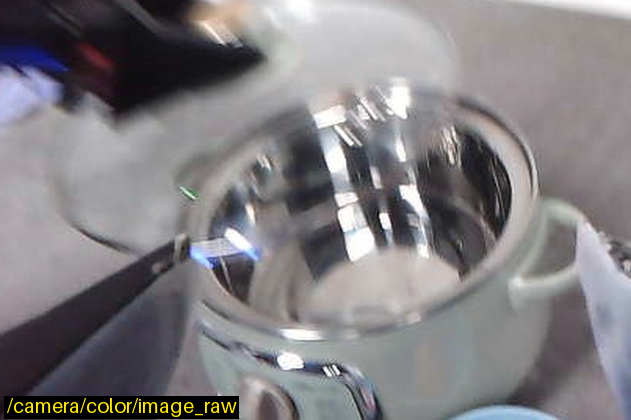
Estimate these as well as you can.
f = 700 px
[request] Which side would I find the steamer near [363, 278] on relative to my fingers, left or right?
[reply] left
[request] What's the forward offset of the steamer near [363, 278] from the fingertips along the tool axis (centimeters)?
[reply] 34.7 cm
